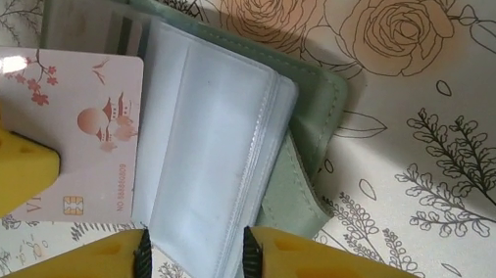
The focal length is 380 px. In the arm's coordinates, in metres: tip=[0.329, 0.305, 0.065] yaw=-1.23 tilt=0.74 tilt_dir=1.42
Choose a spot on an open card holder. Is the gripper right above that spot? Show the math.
Open card holder: pixel (318, 130)
Where the gripper would land: (273, 196)
Error right in the image ≈ 0.010 m
Error up in the image ≈ 0.021 m
Image right, in the arm's axes = (cos(yaw), sin(yaw)) = (cos(-1.23), sin(-1.23)) = (0.334, -0.942)
Image up, in the arm's axes = (-sin(yaw), cos(yaw)) = (0.942, 0.334)
Move = error right × image right + error up × image up = 0.010 × (0.334, -0.942) + 0.021 × (0.942, 0.334) = (0.023, -0.002) m
Goal = tip + move = (0.329, 0.305) + (0.023, -0.002) = (0.352, 0.303) m
Length of the move = √(0.023² + (-0.002)²) = 0.023 m
Lined up (within 0.02 m)? 0.023 ≥ 0.02, so no
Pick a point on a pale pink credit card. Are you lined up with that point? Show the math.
Pale pink credit card: pixel (87, 123)
Where the gripper would land: (273, 196)
Error right in the image ≈ -0.074 m
Error up in the image ≈ 0.020 m
Image right, in the arm's axes = (cos(yaw), sin(yaw)) = (cos(-1.23), sin(-1.23)) = (0.334, -0.942)
Image up, in the arm's axes = (-sin(yaw), cos(yaw)) = (0.942, 0.334)
Move = error right × image right + error up × image up = -0.074 × (0.334, -0.942) + 0.020 × (0.942, 0.334) = (-0.006, 0.076) m
Goal = tip + move = (0.329, 0.305) + (-0.006, 0.076) = (0.323, 0.381) m
Length of the move = √((-0.006)² + 0.076²) = 0.076 m
Lined up (within 0.02 m)? 0.076 ≥ 0.02, so no
